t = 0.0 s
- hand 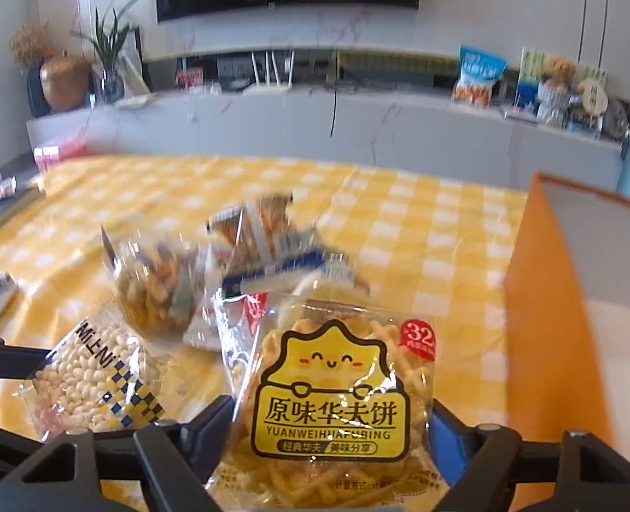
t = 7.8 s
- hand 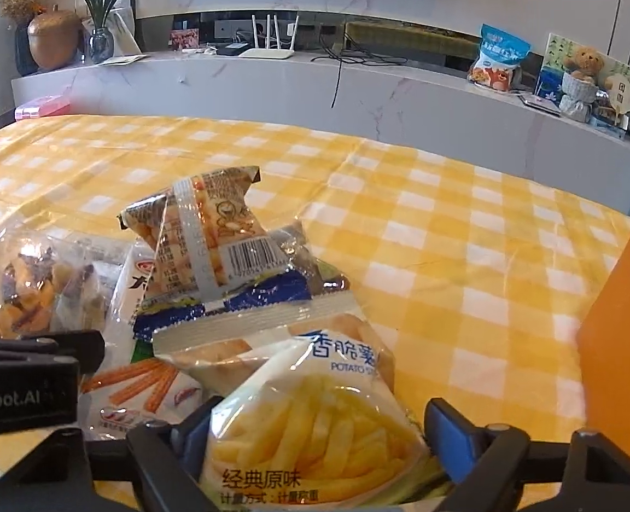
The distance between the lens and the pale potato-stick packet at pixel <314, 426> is 116 mm.
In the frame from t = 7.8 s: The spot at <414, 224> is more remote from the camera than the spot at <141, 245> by 79 mm.
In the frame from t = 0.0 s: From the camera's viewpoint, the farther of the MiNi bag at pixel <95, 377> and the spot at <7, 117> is the spot at <7, 117>.
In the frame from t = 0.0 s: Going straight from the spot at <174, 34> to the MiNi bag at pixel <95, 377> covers 2103 mm.
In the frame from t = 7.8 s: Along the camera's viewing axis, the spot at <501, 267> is 272 mm out.
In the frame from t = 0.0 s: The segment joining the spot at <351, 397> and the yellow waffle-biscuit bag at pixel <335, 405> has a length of 5 mm.
